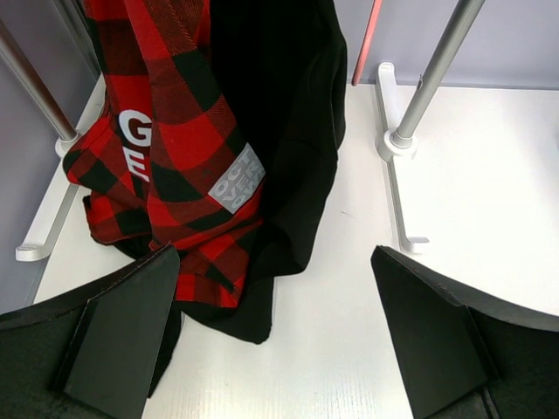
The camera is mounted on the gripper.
I want the one farther from the camera, the surface at [486, 146] or the surface at [482, 330].
the surface at [486, 146]
whats closer to the camera the surface at [482, 121] or the surface at [273, 300]
the surface at [273, 300]
Of the two, the surface at [434, 41] and the surface at [158, 104], which is closest to the camera?
the surface at [158, 104]
Where along the depth axis is the surface at [182, 165], counting from the camera? (Unit: m)
0.220 m
what's the real distance the surface at [482, 121] to the surface at [486, 146]
(Unit: m)
0.056 m
